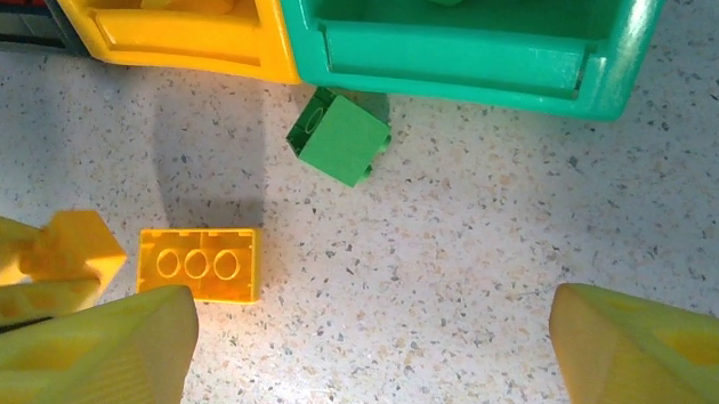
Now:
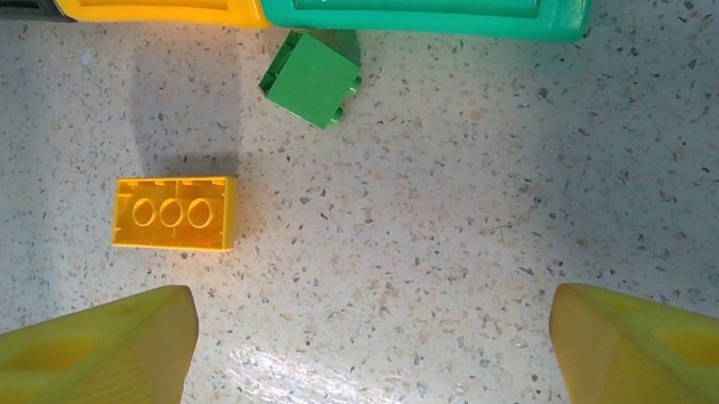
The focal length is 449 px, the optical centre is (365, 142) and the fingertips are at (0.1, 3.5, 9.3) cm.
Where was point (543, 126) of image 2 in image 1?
[573, 195]
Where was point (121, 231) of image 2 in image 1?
[145, 282]
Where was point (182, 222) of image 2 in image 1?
[208, 274]
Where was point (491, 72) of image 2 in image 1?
[521, 137]
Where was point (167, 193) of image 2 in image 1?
[192, 244]
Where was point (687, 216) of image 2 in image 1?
[716, 295]
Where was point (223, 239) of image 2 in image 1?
[251, 292]
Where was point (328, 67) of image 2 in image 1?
[358, 127]
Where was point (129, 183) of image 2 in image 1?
[152, 233]
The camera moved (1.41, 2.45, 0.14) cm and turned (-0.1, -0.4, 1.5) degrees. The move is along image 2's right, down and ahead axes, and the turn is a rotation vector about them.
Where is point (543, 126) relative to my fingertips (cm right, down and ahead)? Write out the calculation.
Same point in image 1: (573, 195)
Lens distortion: small
Without the rotation = (573, 195) rotated by (0.1, 0.4, -1.5) degrees = (578, 189)
Disparity in y = 189 - 126 = 63 px
Pixels from centre = 189 - 142 = 47 px
Depth = (focal length · move down - pixels from centre · move ahead) / disparity = (449 · 2.45 - 47 · 0.14) / 63 = (1100.05 - 6.58) / 63 = 1093.47 / 63 = 17.4 cm
Right of the camera = (x - centre x) · depth / focal length = (543 - 365) · 17.4 / 449 = 6.9 cm
Down from the camera = (y - centre y) · depth / focal length = (126 - 142) · 17.4 / 449 = -0.6 cm
From the fingertips = (right, down, depth) - fingertips = (6.9, -0.6, 17.4) - (0.1, 3.5, 9.3) = (6.8, -4.1, 8.1) cm
Would the fingertips close on that exact spot? no
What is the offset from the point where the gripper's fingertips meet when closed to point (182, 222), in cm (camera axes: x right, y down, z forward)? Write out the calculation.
Same point in image 1: (208, 274)
Lens distortion: small
Without the rotation = (208, 274) rotated by (0.1, 0.4, -1.5) degrees = (215, 277)
Disparity in y = 277 - 222 = 55 px
Pixels from centre = 277 - 142 = 135 px
Depth = (focal length · move down - pixels from centre · move ahead) / disparity = (449 · 2.45 - 135 · 0.14) / 55 = (1100.05 - 18.9) / 55 = 1081.15 / 55 = 19.7 cm
Right of the camera = (x - centre x) · depth / focal length = (182 - 365) · 19.7 / 449 = -8.0 cm
Down from the camera = (y - centre y) · depth / focal length = (222 - 142) · 19.7 / 449 = 3.5 cm
From the fingertips = (right, down, depth) - fingertips = (-8.0, 3.5, 19.7) - (0.1, 3.5, 9.3) = (-8.1, 0.0, 10.4) cm
Would the fingertips close on that exact spot? no
